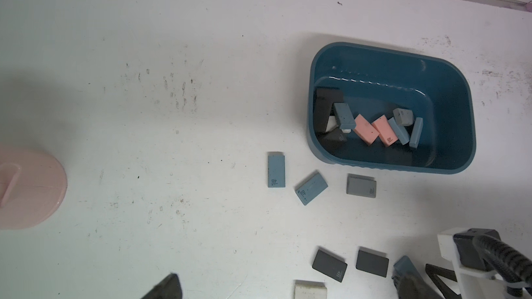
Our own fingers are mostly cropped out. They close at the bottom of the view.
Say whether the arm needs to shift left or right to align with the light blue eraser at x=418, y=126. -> right
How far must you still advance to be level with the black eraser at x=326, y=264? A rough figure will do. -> 15 centimeters
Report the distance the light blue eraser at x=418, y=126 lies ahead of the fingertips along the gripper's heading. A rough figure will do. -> 27 centimeters
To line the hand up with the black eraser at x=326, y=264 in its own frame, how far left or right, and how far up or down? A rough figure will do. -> 5 centimeters to the right and 17 centimeters down
